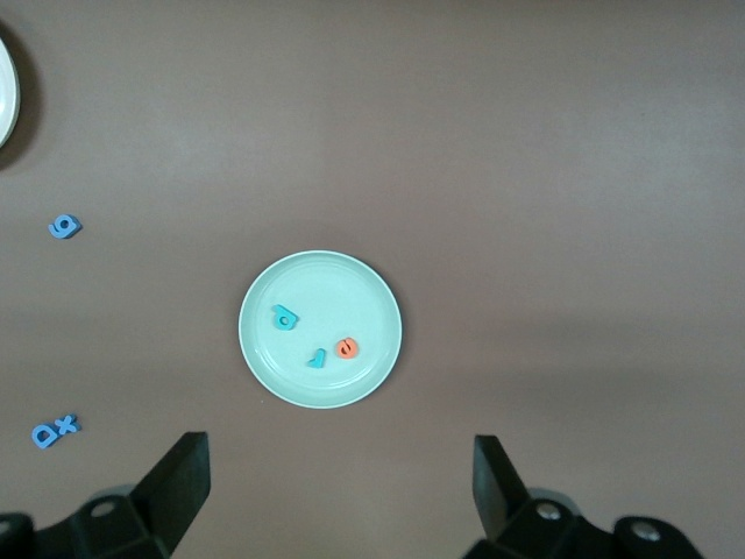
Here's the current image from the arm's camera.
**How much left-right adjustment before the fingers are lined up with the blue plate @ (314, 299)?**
6.1 centimeters to the left

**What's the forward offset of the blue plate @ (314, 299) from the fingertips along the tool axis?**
40.3 centimeters

